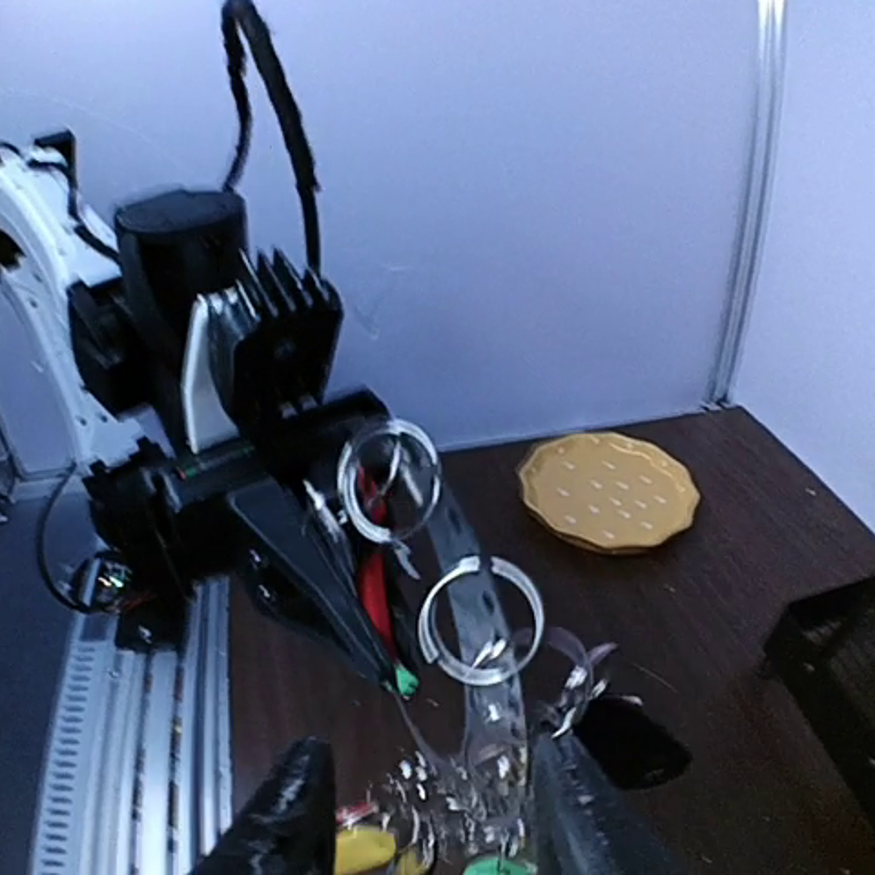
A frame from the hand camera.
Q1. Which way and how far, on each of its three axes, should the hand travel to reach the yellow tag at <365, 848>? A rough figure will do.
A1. 4 centimetres left, 31 centimetres down, 15 centimetres forward

